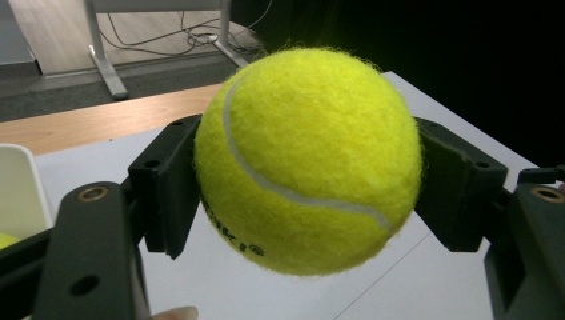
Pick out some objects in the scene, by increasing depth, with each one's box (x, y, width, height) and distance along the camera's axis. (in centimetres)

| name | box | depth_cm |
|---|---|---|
| white plastic container | [0, 143, 53, 97] | 22.9 |
| gray metal table leg | [84, 0, 45, 100] | 156.8 |
| gray metal table leg | [213, 0, 35, 67] | 205.6 |
| black cable | [180, 11, 39, 34] | 213.5 |

